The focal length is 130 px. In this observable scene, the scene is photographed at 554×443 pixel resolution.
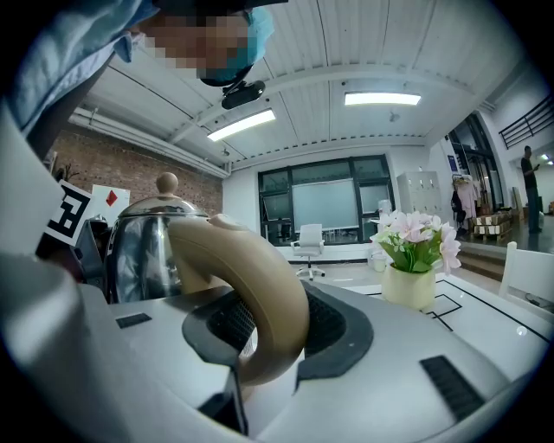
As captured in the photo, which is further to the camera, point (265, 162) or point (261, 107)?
point (265, 162)

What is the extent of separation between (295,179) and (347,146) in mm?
1540

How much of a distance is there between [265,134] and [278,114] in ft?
2.006

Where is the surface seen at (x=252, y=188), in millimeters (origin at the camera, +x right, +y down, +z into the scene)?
(-735, -789, 3484)

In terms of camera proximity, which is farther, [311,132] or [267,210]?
[267,210]

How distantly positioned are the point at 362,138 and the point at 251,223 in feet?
11.542

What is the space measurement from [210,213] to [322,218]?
2.886 m

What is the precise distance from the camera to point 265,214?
367.9 cm

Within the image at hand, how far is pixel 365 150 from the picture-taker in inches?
104.79

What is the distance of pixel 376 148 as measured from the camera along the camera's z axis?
8.234ft

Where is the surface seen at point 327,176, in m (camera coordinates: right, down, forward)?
(1.246, -1.033, 3.176)

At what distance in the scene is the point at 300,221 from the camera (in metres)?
3.306

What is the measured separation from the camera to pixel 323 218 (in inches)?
123.73

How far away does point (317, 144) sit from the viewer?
287.6cm

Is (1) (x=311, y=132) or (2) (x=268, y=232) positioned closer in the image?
(1) (x=311, y=132)

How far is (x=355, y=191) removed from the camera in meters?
2.899

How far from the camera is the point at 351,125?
2.136 meters

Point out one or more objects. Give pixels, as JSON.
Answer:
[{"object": "curved handle", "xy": [251, 285]}]
